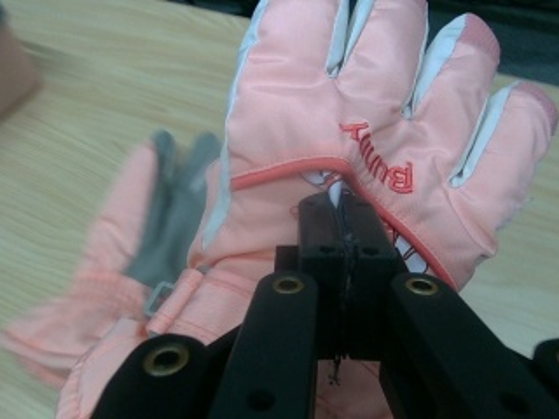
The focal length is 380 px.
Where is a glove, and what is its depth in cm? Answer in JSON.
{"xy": [152, 208], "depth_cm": 26.4}
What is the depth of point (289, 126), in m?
0.116
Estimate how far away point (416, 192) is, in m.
0.121
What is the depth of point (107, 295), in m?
0.243
